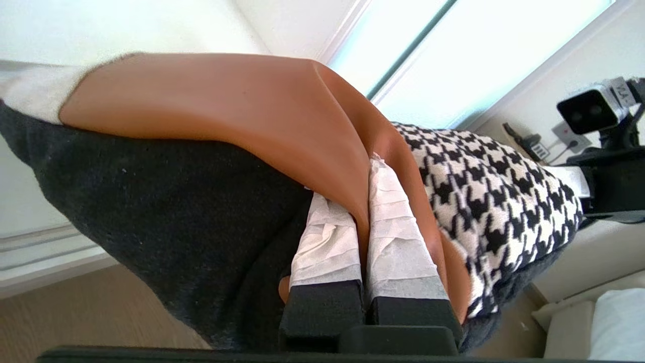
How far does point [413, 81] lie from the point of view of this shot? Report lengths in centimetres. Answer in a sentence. The distance between the lens and point [413, 81] is 102.7 cm.
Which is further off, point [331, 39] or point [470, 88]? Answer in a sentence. From the camera's viewpoint, the farther of point [331, 39] and point [470, 88] is point [470, 88].
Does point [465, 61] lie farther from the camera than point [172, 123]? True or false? true
